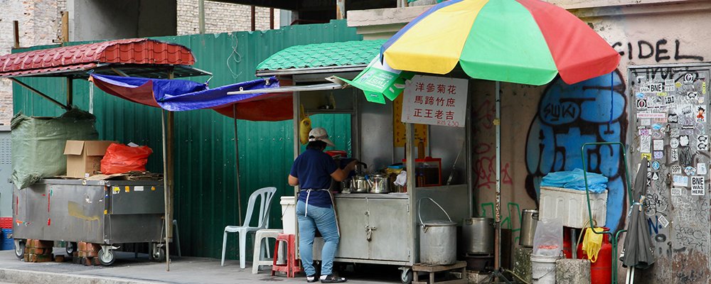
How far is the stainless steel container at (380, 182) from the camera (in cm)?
1107.8
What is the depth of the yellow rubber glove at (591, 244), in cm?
1007.8
